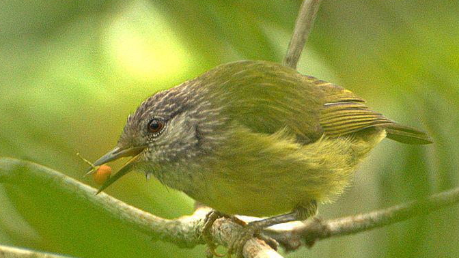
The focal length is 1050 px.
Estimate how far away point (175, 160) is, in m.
0.343
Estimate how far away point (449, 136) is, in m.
0.159
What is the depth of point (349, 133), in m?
0.374
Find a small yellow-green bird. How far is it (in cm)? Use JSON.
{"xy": [255, 142], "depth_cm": 34.6}
